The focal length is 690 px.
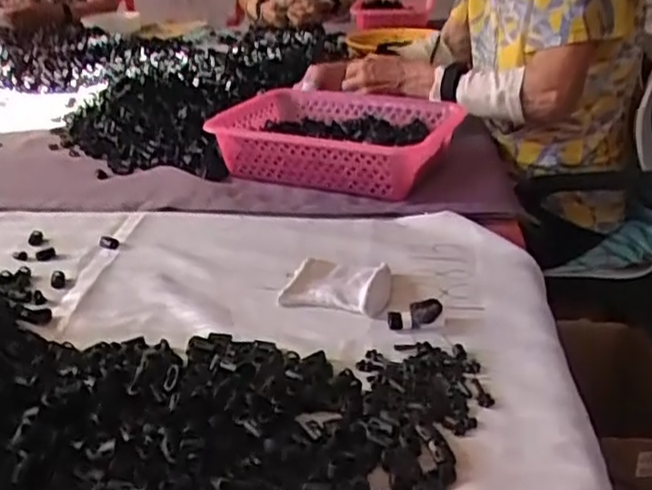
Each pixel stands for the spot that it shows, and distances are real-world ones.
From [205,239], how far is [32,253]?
0.594 feet

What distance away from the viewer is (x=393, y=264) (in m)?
0.641

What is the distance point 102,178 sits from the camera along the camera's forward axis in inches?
34.65

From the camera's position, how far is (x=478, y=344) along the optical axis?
544 mm

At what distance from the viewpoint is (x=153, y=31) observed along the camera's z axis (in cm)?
140.1

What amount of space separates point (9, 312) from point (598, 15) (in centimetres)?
60.9

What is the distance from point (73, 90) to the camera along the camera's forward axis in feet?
3.930

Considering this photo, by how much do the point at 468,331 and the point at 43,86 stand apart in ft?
3.089

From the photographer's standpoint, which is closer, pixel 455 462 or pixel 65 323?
pixel 455 462

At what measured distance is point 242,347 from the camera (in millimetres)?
556

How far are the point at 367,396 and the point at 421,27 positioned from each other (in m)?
0.570

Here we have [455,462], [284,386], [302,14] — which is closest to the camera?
[455,462]

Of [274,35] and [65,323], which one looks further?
[274,35]

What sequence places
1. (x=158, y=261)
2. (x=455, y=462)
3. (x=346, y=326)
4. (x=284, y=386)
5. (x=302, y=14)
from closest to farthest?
(x=455, y=462) < (x=284, y=386) < (x=346, y=326) < (x=158, y=261) < (x=302, y=14)

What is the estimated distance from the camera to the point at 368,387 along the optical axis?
516mm

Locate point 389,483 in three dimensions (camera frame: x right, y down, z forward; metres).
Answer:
(0.039, 0.147, 0.428)

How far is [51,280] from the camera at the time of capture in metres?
0.675

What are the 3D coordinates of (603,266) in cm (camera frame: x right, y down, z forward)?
(34.7, 2.7, 86.8)

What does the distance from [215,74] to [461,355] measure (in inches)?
25.74

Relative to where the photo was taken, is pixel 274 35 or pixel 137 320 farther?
pixel 274 35

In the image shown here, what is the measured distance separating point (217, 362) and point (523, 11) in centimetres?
41.5

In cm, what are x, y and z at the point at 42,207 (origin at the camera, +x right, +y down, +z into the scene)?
(-33.0, -4.4, 80.8)

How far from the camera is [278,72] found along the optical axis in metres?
0.999
